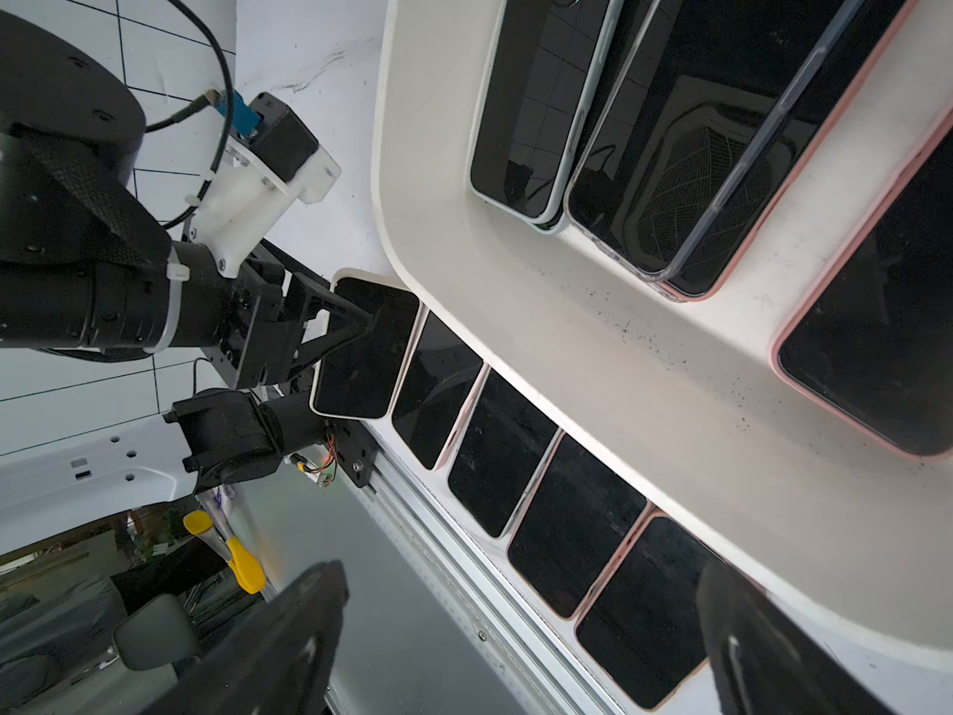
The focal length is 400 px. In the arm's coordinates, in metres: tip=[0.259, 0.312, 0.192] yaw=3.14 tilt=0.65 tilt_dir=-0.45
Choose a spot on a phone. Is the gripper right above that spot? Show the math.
Phone: at (360, 370)
Spot straight below the gripper: (689, 402)
Offset right in the picture ≈ -0.317 m
Offset up in the picture ≈ -0.024 m (as if seen from straight overhead; perspective puts the point's pixel above the landing spot)
Picture right, in the arm's axes = (cos(yaw), sin(yaw)) = (cos(3.14), sin(3.14)) = (-1.000, 0.002)
Picture up, in the arm's axes = (-sin(yaw), cos(yaw)) = (-0.002, -1.000)
Move = offset right · picture right + offset up · picture up = -0.317 · (-1.000, 0.002) + (-0.024) · (-0.002, -1.000) = (0.317, 0.023) m
Target = tip + move = (0.259, 0.312) + (0.317, 0.023) = (0.576, 0.335) m
Distance to move = √(0.317² + 0.023²) = 0.318 m
Lined up (within 0.02 m)? 0.318 ≥ 0.02, so no
